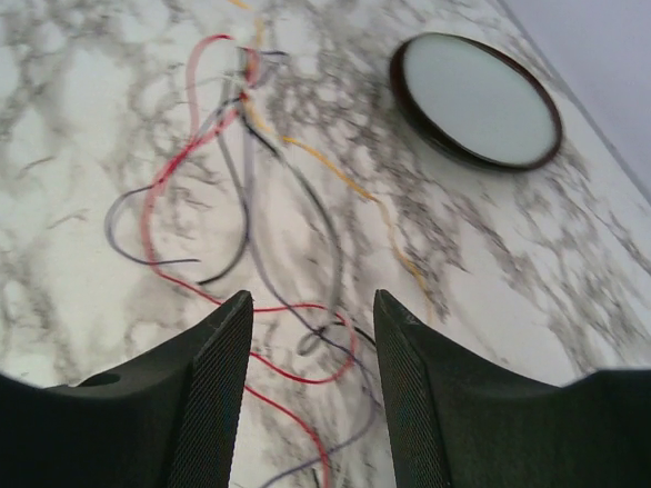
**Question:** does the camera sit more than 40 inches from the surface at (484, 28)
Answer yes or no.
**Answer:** no

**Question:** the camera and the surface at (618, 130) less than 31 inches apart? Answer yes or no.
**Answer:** yes

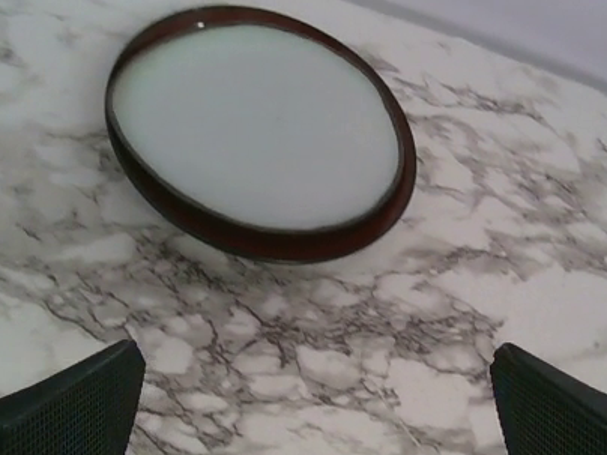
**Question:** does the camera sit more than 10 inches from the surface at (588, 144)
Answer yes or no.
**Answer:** yes

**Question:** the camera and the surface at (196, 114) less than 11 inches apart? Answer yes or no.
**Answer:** no

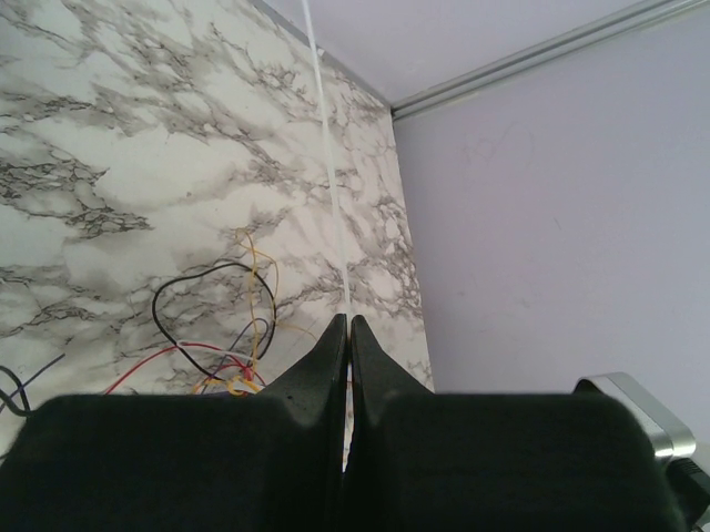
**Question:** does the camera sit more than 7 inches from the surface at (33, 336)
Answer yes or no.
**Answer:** yes

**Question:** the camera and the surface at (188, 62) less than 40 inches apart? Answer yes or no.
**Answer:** yes

